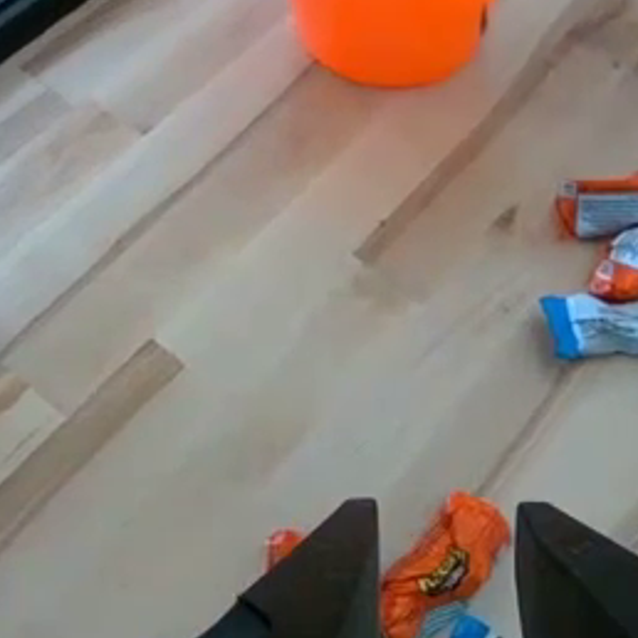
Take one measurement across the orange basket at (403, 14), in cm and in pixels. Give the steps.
Physical span: about 10.0 cm
Edge pixels: (295, 14), (483, 14)
Span in the image = 483 - 295 = 188 px
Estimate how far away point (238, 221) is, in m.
0.403
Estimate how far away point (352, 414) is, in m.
0.363
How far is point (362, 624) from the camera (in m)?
0.079
